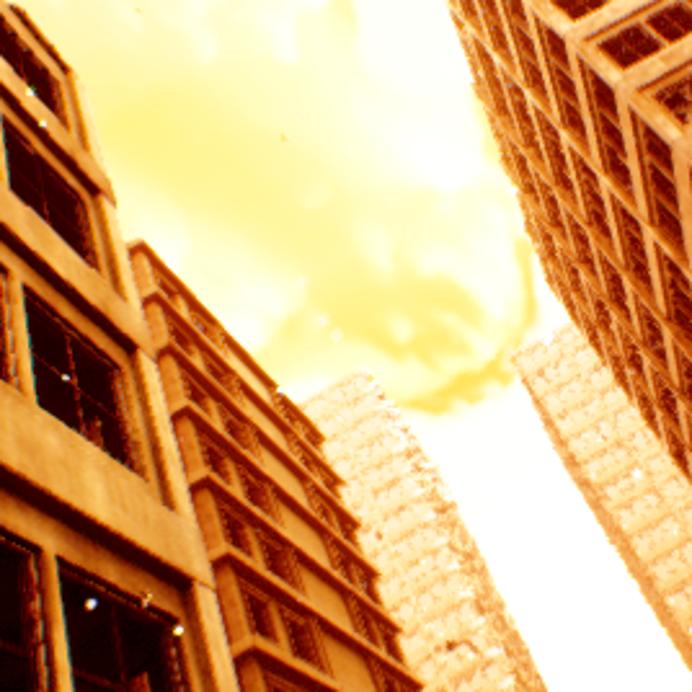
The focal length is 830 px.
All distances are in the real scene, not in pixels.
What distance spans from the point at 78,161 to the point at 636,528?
219 ft

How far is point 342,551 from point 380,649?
5018 mm

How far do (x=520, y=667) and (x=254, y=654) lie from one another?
61.1 metres

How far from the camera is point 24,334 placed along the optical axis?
755 centimetres

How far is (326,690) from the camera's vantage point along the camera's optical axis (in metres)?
25.4

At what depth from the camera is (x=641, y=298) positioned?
29.4 meters

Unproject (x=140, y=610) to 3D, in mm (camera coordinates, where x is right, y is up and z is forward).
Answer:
(-1470, -2029, 6662)

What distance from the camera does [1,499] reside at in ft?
19.2

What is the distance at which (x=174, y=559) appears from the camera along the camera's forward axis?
7.22 metres

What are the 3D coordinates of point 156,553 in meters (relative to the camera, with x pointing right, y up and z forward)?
(-1.42, -1.68, 7.00)

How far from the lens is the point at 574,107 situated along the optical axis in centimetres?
2671

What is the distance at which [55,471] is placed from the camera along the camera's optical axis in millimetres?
6383

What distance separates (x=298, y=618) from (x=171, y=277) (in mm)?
15647

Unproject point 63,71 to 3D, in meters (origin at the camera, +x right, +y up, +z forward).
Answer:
(-3.94, 4.02, 13.86)

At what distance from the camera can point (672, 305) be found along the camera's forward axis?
2707 centimetres

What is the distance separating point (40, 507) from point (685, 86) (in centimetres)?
2106

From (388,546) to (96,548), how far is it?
245 ft

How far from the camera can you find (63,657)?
17.8 feet
